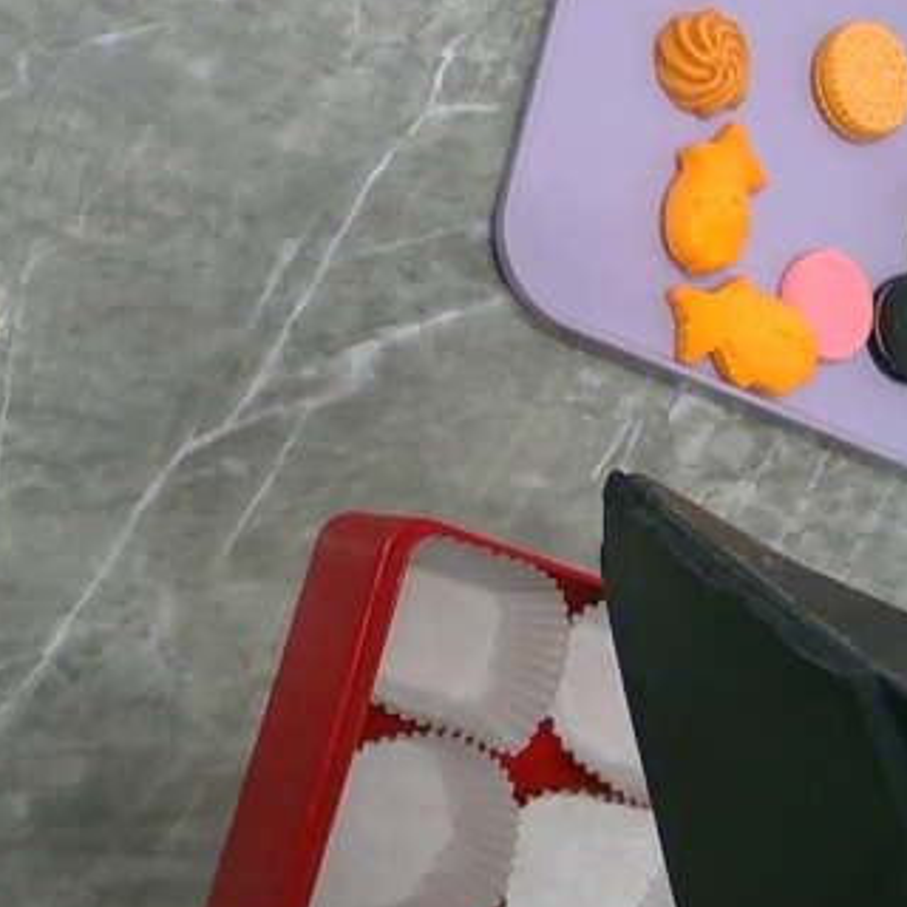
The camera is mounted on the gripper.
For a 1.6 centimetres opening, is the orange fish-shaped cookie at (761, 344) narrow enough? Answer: nope
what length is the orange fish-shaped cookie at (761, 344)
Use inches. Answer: about 2.4 inches
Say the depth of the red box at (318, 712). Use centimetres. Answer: about 31.6 centimetres
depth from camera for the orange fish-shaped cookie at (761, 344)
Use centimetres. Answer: about 41.4 centimetres
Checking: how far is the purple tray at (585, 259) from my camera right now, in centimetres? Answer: about 40.9 centimetres
